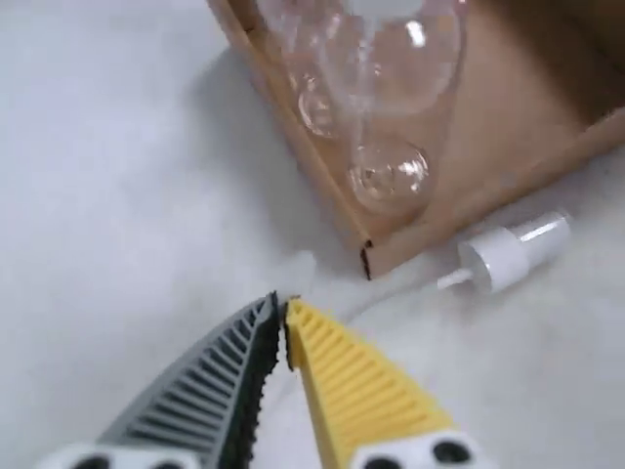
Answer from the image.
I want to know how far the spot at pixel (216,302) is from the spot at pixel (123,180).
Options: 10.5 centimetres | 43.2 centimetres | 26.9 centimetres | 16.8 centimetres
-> 10.5 centimetres
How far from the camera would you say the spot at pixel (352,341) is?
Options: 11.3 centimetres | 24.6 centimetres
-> 11.3 centimetres
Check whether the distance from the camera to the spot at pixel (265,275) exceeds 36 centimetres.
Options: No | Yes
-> No
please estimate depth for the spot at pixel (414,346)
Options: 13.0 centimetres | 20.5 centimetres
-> 20.5 centimetres
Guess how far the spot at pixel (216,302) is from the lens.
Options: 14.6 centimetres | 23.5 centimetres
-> 23.5 centimetres
